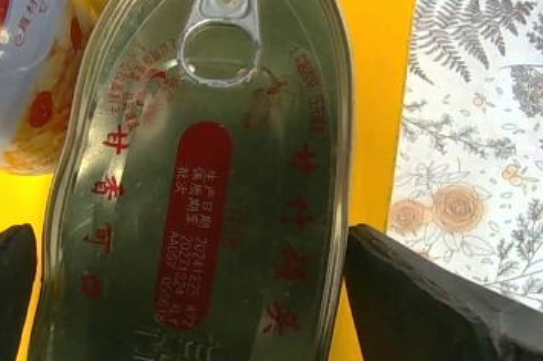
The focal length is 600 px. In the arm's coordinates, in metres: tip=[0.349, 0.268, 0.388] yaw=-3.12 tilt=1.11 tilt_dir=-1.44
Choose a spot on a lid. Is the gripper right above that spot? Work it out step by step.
Lid: pixel (195, 236)
Spot straight below the gripper: (189, 234)
Gap right in the image ≈ 0.005 m
Gap up in the image ≈ -0.002 m
Image right, in the arm's axes = (cos(yaw), sin(yaw)) = (cos(-3.12), sin(-3.12)) = (-1.000, -0.022)
Image up, in the arm's axes = (-sin(yaw), cos(yaw)) = (0.022, -1.000)
Move = gap right × image right + gap up × image up = 0.005 × (-1.000, -0.022) + (-0.002) × (0.022, -1.000) = (-0.005, 0.002) m
New position = tip + move = (0.349, 0.268) + (-0.005, 0.002) = (0.344, 0.270) m
Distance to move = √((-0.005)² + 0.002²) = 0.005 m
Lined up (within 0.02 m)? 0.005 < 0.02, so yes
